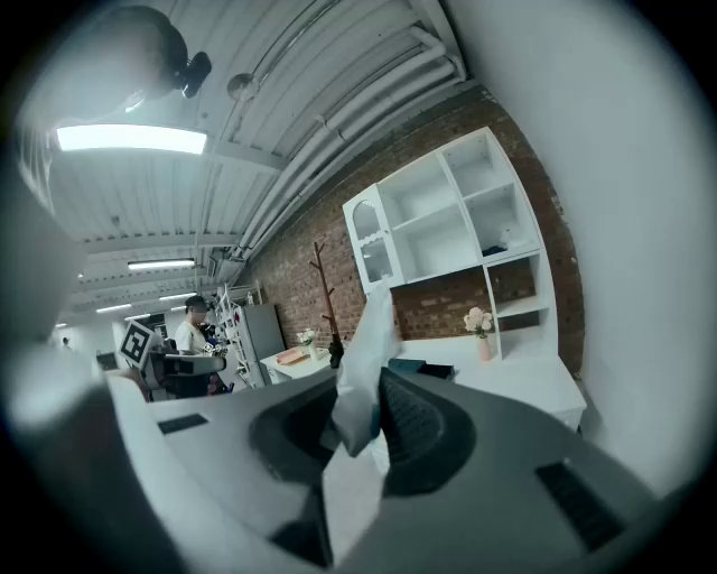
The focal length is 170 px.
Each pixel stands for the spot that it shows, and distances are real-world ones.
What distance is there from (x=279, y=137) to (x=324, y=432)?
211.0cm

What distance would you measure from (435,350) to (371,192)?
3.693ft

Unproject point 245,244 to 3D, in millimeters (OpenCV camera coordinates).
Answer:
(-1990, -689, 2507)

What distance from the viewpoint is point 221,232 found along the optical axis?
2520mm

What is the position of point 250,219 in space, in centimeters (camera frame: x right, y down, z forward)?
(-193.4, -114.0, 249.1)

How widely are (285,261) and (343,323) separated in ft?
4.41

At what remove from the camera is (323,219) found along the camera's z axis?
68.88 inches

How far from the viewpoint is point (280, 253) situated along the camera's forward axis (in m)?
2.41

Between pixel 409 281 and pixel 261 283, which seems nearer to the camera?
pixel 409 281

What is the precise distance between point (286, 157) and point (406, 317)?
6.878ft

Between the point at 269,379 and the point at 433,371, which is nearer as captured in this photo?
the point at 433,371

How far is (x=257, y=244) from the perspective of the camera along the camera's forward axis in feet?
8.37

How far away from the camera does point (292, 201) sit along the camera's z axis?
1.80 m

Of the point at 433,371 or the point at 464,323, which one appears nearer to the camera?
the point at 433,371

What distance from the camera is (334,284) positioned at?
1.74m

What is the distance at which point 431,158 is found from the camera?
769 mm

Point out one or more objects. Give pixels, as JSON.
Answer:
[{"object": "box", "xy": [416, 368]}]

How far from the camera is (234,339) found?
266.3 centimetres
